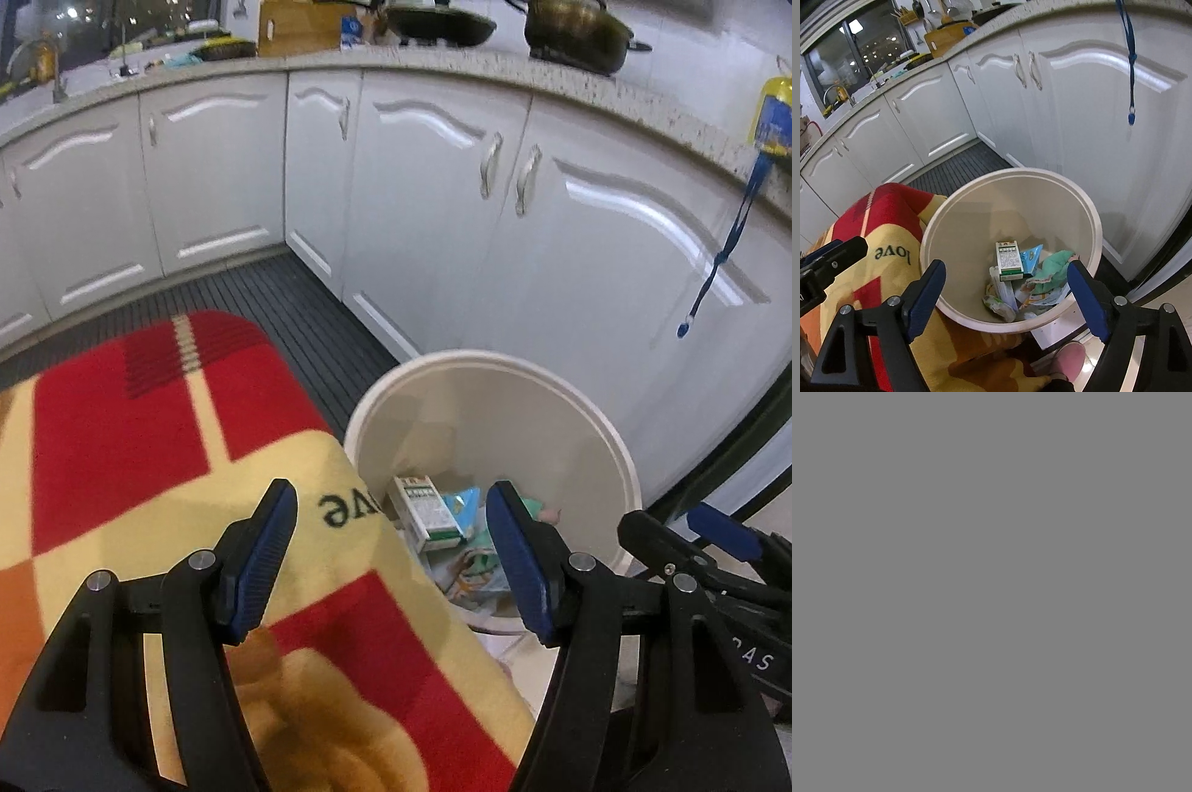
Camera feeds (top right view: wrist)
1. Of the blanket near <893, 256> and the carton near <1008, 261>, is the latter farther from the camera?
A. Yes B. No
A. Yes
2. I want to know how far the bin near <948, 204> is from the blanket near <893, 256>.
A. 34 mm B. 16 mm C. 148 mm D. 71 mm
C. 148 mm
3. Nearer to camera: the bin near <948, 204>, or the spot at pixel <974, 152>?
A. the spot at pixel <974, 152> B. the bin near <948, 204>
B. the bin near <948, 204>
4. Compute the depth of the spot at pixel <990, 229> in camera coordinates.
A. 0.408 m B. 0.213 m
A. 0.408 m
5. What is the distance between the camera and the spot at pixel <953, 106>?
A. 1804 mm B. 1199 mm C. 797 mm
B. 1199 mm
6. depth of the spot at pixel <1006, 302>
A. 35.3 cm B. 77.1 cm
A. 35.3 cm
